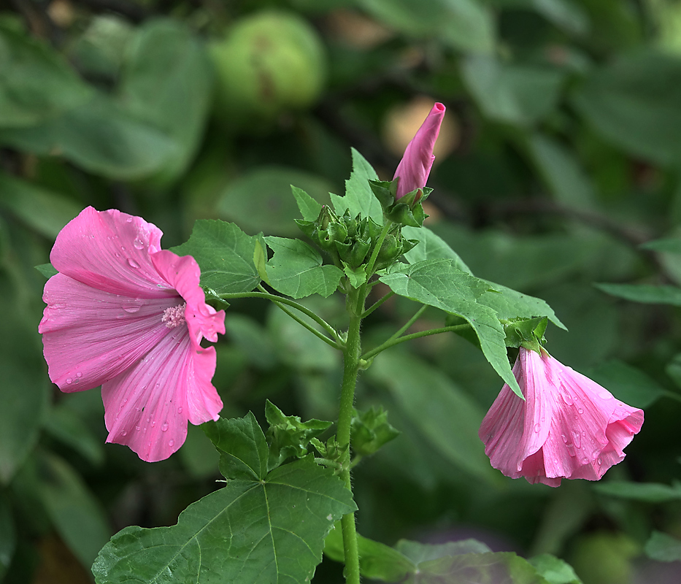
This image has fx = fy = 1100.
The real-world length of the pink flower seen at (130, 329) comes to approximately 3in.
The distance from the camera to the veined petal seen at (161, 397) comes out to 12in.
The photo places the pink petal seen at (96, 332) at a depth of 12in.
